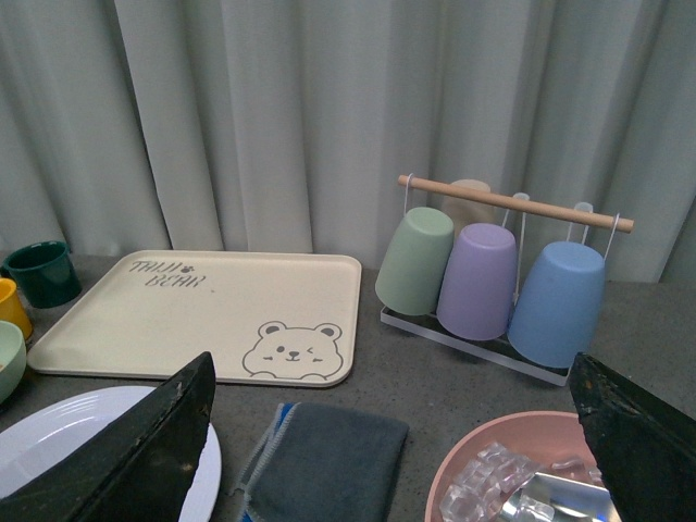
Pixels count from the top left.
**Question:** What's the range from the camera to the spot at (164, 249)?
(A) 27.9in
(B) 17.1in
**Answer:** (A) 27.9in

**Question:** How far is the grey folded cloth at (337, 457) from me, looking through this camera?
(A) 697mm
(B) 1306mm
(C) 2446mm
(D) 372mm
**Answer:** (D) 372mm

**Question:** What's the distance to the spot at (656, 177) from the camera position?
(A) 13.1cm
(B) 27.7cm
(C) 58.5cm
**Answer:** (C) 58.5cm

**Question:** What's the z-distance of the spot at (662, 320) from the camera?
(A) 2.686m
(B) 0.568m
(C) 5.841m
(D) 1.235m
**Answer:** (B) 0.568m

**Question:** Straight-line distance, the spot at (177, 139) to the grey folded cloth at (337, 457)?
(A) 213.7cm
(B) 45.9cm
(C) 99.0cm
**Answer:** (B) 45.9cm

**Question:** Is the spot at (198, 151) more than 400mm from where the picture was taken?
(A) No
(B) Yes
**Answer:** (B) Yes

